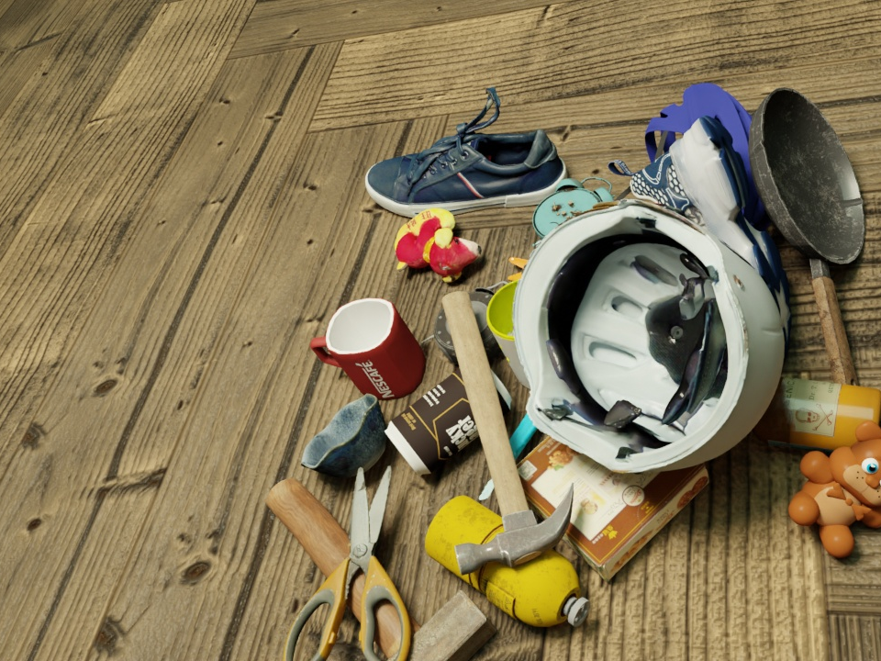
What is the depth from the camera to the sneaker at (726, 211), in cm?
87.2
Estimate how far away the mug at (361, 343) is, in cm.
98.6
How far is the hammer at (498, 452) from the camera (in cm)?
84.9
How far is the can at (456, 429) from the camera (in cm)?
91.4
